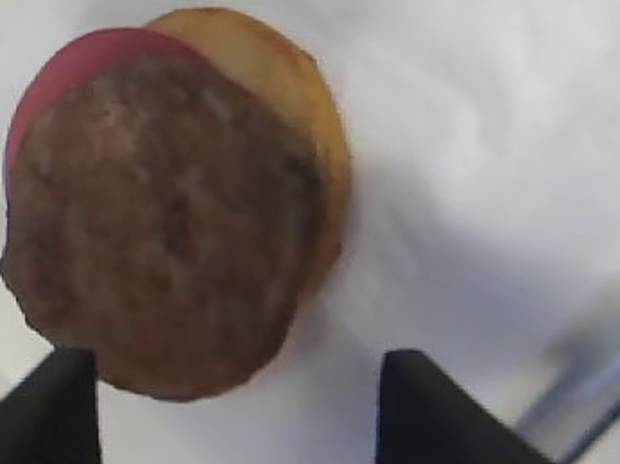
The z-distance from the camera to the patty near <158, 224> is 21.4 centimeters.
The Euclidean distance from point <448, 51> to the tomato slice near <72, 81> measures 10.1 centimeters.
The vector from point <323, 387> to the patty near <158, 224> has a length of 6.7 centimeters.
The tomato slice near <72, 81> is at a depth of 23.6 centimeters.
